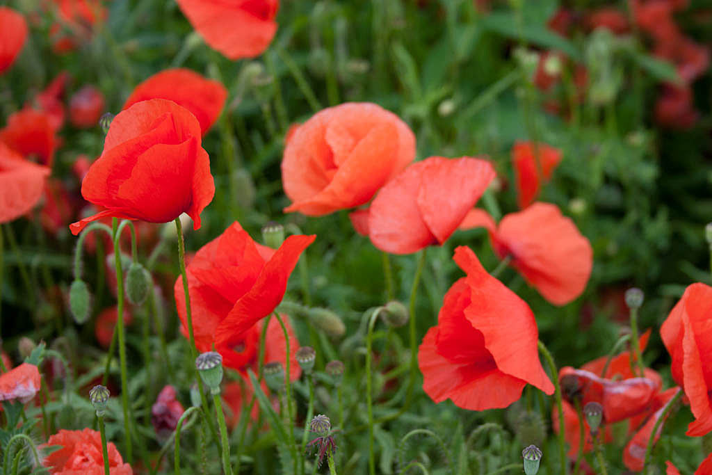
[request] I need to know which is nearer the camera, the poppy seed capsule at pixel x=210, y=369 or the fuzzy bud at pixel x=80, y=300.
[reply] The poppy seed capsule
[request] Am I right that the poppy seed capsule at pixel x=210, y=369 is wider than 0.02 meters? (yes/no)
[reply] No
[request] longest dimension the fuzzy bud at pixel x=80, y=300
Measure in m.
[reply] 0.022 meters
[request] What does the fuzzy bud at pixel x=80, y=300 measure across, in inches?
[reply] 0.4 inches
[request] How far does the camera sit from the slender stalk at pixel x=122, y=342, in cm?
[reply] 52.7 centimeters
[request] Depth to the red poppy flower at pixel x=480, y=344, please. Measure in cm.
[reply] 50.7 centimeters
